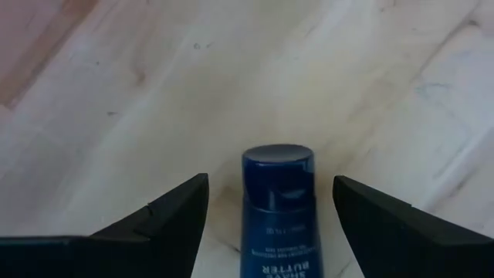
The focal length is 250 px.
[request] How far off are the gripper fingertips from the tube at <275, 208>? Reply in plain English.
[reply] From the fingertips, the distance to the tube at <275, 208> comes to 0.017 m.
